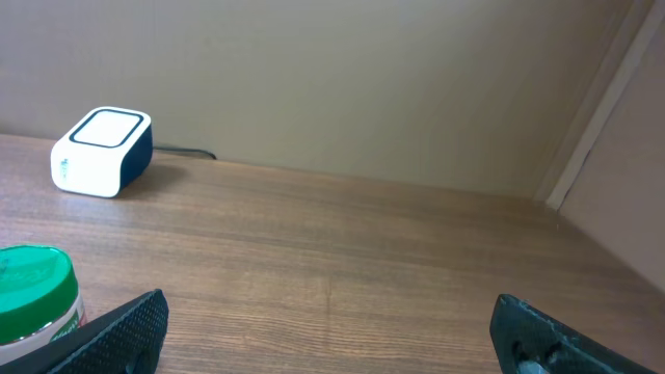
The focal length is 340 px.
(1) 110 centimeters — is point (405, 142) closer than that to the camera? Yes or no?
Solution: Yes
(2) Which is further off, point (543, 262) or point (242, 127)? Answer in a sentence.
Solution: The more distant is point (242, 127).
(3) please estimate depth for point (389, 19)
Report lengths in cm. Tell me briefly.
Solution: Close to 54.2 centimeters.
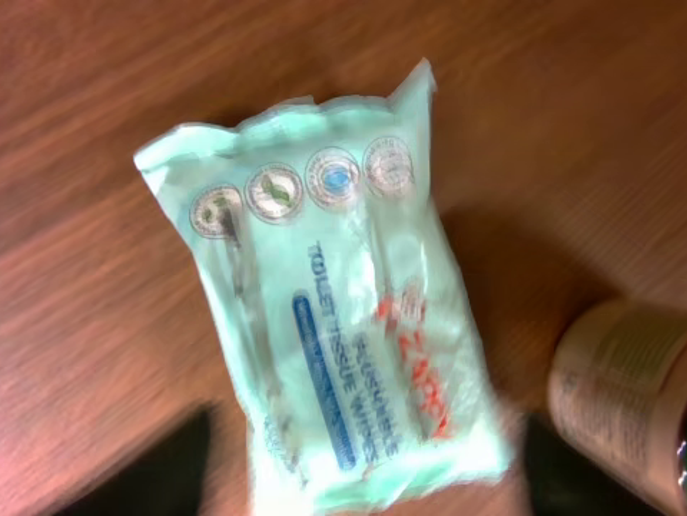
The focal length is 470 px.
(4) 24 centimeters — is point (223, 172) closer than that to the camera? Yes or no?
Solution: Yes
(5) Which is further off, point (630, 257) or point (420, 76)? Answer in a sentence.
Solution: The more distant is point (630, 257).
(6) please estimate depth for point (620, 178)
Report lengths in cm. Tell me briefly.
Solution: Close to 18.8 centimeters.
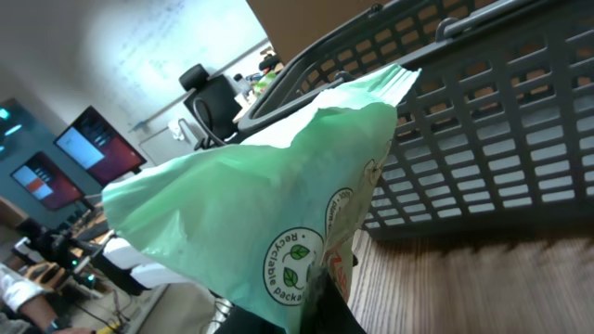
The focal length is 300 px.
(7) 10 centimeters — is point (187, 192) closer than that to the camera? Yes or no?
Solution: Yes
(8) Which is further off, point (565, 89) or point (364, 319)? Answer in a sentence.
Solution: The more distant is point (364, 319).
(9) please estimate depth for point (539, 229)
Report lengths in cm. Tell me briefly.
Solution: Close to 35.2 centimeters.
